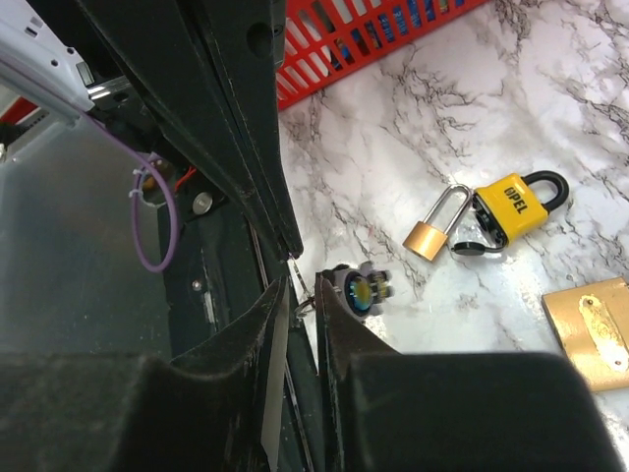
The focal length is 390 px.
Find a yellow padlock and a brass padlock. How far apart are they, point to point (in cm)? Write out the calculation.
Yellow padlock: at (509, 210), depth ~ 28.6 cm
Brass padlock: at (427, 240), depth ~ 32.1 cm
Offset in the image plane ~ 5.7 cm
Depth offset = 32.1 - 28.6 = 3.5 cm
Total distance = sqrt(offset in the image plane**2 + depth offset**2) = sqrt(5.7**2 + 3.5**2) = 6.7 cm
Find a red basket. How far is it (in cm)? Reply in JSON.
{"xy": [335, 36], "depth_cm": 37.6}
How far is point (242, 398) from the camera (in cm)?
6.8
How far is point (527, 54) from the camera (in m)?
0.350
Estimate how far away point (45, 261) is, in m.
0.595
